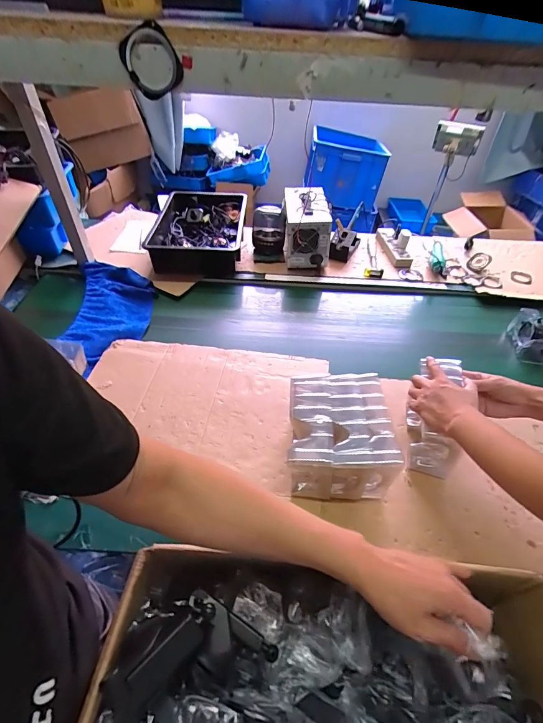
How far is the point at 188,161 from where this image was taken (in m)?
1.848

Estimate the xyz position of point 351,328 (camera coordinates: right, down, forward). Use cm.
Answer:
(20.4, -8.3, 90.1)

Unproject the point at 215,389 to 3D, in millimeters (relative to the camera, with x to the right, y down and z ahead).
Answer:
(-118, 60, 750)

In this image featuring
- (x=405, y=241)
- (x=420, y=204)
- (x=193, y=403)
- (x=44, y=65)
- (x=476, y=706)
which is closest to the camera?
(x=44, y=65)

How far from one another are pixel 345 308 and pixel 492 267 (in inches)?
17.07

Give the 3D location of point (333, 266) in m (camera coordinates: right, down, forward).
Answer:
(0.184, -0.282, 1.051)

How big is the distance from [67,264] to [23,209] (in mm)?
201

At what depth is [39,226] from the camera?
910 mm

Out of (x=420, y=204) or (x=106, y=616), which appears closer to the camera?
(x=106, y=616)

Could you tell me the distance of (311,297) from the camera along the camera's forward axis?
972 mm

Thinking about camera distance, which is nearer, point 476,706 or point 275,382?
point 476,706

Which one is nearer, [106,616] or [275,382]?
[106,616]

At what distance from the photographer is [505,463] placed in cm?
40.3

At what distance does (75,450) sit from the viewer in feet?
0.802

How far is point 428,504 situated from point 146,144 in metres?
1.885

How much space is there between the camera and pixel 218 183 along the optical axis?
1876mm

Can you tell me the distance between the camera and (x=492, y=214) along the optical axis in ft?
6.273

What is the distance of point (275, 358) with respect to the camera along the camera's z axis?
0.802 metres

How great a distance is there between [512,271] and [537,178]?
3.653ft

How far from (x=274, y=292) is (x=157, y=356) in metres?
0.381

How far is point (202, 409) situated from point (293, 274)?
0.496 metres

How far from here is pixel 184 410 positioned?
0.716 metres

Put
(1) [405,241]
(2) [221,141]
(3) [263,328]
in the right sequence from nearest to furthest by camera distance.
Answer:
(3) [263,328]
(1) [405,241]
(2) [221,141]
